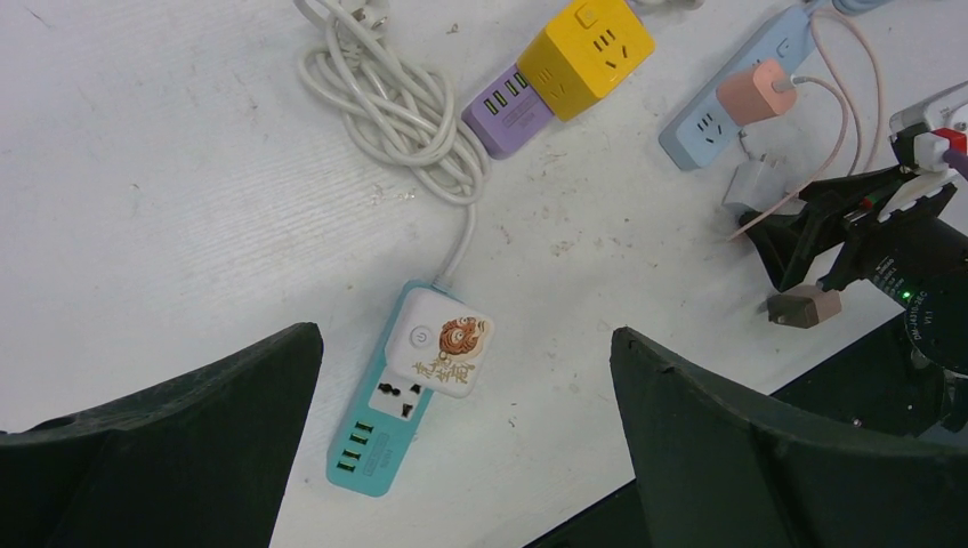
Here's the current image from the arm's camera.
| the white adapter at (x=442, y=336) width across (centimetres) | 6 |
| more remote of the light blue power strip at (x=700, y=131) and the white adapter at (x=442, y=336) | light blue power strip |
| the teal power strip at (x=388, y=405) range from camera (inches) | 14 |
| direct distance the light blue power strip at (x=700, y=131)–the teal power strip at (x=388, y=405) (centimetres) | 34 |
